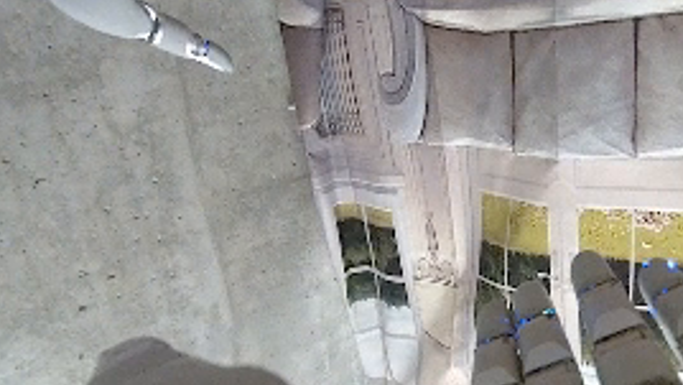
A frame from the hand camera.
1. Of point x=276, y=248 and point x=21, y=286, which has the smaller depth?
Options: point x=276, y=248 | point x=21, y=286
point x=21, y=286
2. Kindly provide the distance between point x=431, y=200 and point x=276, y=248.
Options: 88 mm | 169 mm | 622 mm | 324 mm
324 mm
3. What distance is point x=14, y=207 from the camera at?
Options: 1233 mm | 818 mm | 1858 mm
818 mm
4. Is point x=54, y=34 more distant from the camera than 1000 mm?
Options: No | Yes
No
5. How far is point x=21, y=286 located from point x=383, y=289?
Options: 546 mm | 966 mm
546 mm
